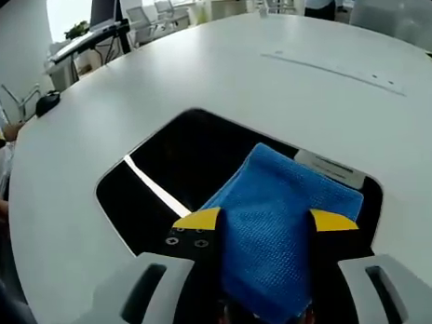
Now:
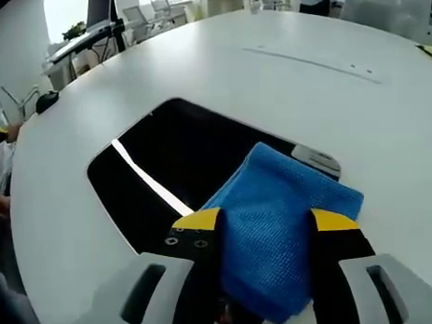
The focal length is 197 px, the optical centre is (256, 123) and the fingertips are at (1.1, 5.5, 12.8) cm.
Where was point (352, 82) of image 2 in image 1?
[362, 89]
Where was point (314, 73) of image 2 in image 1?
[323, 79]
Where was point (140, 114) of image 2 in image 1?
[144, 118]
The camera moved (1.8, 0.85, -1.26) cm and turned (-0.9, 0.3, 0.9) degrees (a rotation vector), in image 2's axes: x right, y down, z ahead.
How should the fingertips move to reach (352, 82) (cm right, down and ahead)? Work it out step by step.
In image 1: (362, 89)
Lens distortion: too large to triangulate
Estimated depth ~ 28.4 cm
Right of the camera ~ 15.3 cm
Down from the camera ~ -6.6 cm
From the fingertips = (right, down, depth) - fingertips = (15.3, -6.6, 28.4) - (1.1, 5.5, 12.8) = (14.2, -12.1, 15.6) cm
Between the fingers? no
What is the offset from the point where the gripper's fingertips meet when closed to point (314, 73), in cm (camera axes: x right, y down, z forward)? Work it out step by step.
In image 1: (323, 79)
Lens distortion: too large to triangulate
Estimated depth ~ 30.8 cm
Right of the camera ~ 9.5 cm
Down from the camera ~ -8.4 cm
From the fingertips = (right, down, depth) - fingertips = (9.5, -8.4, 30.8) - (1.1, 5.5, 12.8) = (8.4, -13.9, 18.0) cm
Between the fingers? no
